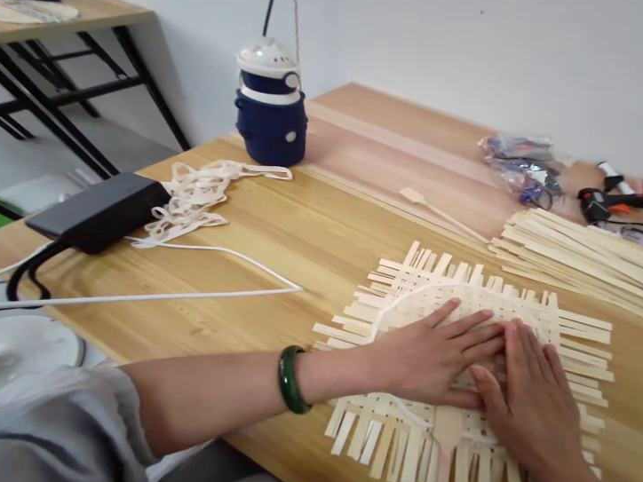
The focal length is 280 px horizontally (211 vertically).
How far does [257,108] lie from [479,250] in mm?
394

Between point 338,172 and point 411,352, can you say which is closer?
point 411,352

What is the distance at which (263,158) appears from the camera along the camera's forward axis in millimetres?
470

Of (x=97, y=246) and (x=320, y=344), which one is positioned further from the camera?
(x=97, y=246)

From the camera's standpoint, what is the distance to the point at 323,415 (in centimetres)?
24.2

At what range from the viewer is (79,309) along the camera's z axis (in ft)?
1.079

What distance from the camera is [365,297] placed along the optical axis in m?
0.320

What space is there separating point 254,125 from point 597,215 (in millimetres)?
556

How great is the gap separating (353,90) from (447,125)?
0.239 metres

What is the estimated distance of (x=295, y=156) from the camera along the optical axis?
0.477 metres

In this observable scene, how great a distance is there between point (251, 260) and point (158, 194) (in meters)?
0.170

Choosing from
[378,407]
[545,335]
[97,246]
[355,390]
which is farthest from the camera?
[97,246]

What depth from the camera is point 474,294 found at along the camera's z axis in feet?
1.062

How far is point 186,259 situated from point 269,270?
104mm

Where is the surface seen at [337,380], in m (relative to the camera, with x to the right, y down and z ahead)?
(0.013, 0.151, 0.216)

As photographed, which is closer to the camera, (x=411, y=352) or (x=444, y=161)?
(x=411, y=352)

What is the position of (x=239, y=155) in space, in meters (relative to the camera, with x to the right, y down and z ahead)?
(-0.133, -0.188, 0.513)

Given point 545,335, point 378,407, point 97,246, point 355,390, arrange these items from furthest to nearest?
1. point 97,246
2. point 545,335
3. point 378,407
4. point 355,390

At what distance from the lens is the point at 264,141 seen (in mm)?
440

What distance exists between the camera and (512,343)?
0.260 m

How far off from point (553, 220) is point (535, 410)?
33.2cm

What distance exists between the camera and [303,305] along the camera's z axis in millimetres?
321

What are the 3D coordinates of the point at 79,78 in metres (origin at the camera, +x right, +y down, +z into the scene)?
(-1.121, -1.006, 1.579)
